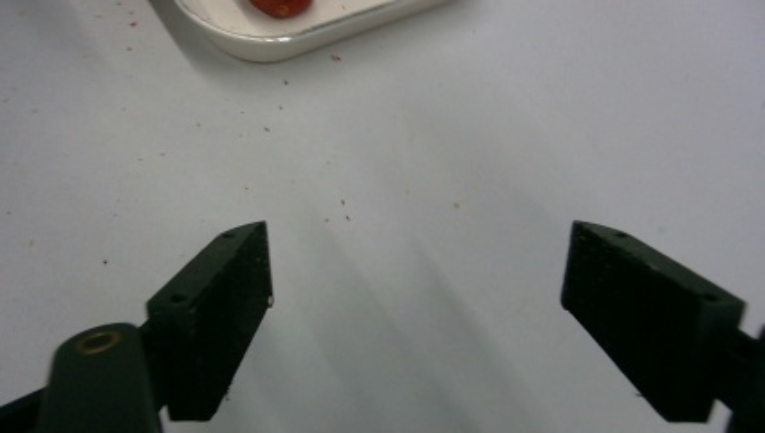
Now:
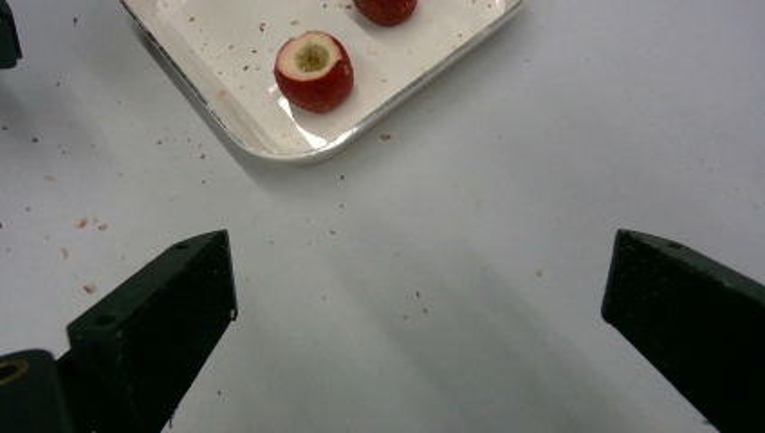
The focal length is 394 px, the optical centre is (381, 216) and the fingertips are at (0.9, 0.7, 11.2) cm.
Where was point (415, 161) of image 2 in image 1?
[361, 86]
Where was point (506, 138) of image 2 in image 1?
[446, 88]
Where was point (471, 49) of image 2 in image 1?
[427, 6]
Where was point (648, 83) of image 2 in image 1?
[565, 78]
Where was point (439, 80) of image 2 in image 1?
[394, 23]
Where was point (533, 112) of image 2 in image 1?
[471, 74]
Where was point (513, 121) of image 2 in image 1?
[453, 76]
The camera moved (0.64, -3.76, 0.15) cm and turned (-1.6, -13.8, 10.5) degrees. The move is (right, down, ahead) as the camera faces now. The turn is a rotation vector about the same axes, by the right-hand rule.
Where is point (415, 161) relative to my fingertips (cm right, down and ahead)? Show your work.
Match in image 1: (361, 86)
Lens distortion: small
Without the rotation = (361, 86) rotated by (1.6, 13.8, -10.5) degrees = (431, 70)
Parallax in y = 70 − 161 = -91 px
Pixels from centre = 70 − 216 = -146 px
Depth = (focal length × move down − pixels from centre × move ahead) ÷ parallax = (394 × (-3.76) − (-146) × 0.15) ÷ (-91) = (-1481.44 − (-21.9)) ÷ (-91) = -1459.54 ÷ (-91) = 16.0 cm
Right of the camera = (x − centre x) × depth ÷ focal length = (415 − 381) × 16.0 ÷ 394 = 1.4 cm
Down from the camera = (y − centre y) × depth ÷ focal length = (161 − 216) × 16.0 ÷ 394 = -2.2 cm
Offset = (right, down, depth) − fingertips = (1.4, -2.2, 16.0) − (0.9, 0.7, 11.2) = (0.5, -2.9, 4.8) cm
Would the fingertips close on that exact spot? no
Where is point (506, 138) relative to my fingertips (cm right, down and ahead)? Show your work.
Match in image 1: (446, 88)
Lens distortion: small
Without the rotation = (446, 88) rotated by (1.6, 13.8, -10.5) degrees = (522, 47)
Parallax in y = 47 − 138 = -91 px
Pixels from centre = 47 − 216 = -169 px
Depth = (focal length × move down − pixels from centre × move ahead) ÷ parallax = (394 × (-3.76) − (-169) × 0.15) ÷ (-91) = (-1481.44 − (-25.35)) ÷ (-91) = -1456.09 ÷ (-91) = 16.0 cm
Right of the camera = (x − centre x) × depth ÷ focal length = (506 − 381) × 16.0 ÷ 394 = 5.1 cm
Down from the camera = (y − centre y) × depth ÷ focal length = (138 − 216) × 16.0 ÷ 394 = -3.2 cm
Offset = (right, down, depth) − fingertips = (5.1, -3.2, 16.0) − (0.9, 0.7, 11.2) = (4.2, -3.9, 4.8) cm
Would the fingertips close on that exact spot? no
